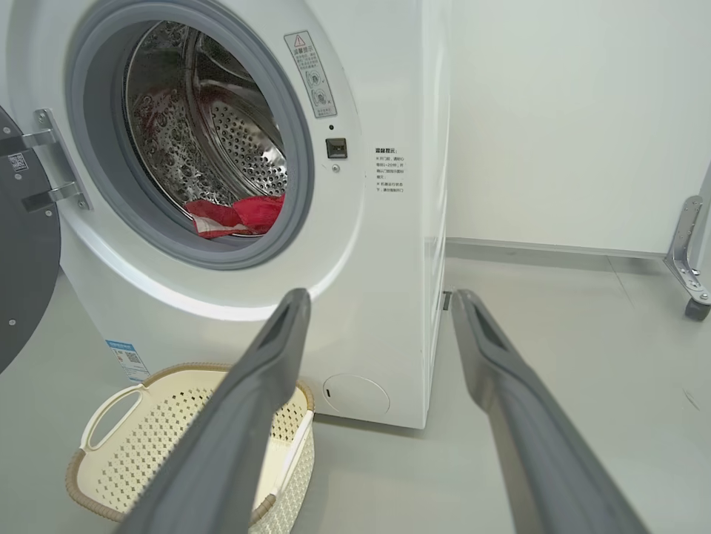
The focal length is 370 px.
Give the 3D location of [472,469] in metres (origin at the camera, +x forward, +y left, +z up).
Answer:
(0.501, -0.169, -0.293)

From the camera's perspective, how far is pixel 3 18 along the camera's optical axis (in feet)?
1.283

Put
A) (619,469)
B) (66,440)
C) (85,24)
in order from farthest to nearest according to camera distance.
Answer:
(66,440)
(619,469)
(85,24)

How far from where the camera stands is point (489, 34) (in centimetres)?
74.7

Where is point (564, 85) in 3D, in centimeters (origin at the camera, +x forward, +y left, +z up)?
(74.6, -42.4, 36.8)

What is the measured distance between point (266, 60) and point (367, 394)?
43.5 centimetres

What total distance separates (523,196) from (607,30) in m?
0.343

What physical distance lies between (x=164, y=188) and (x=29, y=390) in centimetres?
54.2

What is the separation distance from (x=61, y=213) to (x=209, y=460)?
0.604 m

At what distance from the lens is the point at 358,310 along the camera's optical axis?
0.457 metres

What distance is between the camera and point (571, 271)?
0.949 m

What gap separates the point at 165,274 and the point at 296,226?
23.4 cm

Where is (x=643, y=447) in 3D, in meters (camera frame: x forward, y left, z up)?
(0.498, -0.428, -0.267)

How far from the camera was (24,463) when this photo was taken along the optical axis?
0.567 meters

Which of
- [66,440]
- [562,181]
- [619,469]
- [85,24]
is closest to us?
[85,24]

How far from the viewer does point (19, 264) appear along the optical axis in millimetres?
438

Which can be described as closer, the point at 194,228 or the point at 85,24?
the point at 85,24

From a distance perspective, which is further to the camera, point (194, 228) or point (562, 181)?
point (562, 181)

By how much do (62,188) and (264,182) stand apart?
1.344 ft

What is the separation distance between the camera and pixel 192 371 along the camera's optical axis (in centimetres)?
55.7

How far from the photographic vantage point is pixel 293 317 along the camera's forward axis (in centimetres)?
9.4

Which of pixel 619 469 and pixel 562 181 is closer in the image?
pixel 619 469

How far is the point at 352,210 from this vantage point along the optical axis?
0.411 metres
